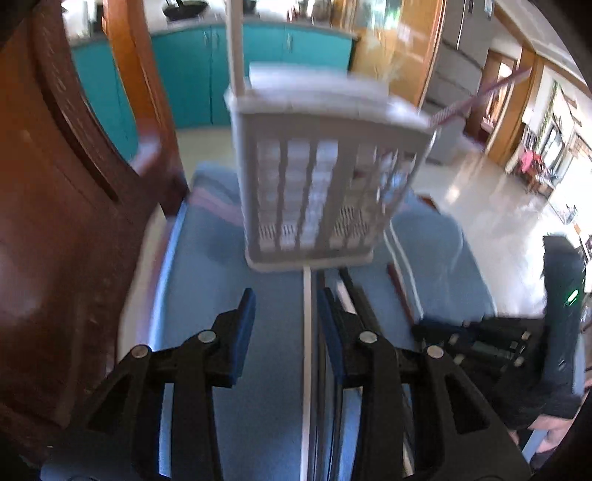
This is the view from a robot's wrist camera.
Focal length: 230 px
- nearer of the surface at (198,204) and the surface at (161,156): the surface at (161,156)
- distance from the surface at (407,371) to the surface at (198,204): 9.3 inches
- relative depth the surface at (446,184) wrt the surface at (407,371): 52.2 inches
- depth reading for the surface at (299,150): 5.3 inches
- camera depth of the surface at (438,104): 44.7 inches
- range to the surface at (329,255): 9.1 inches
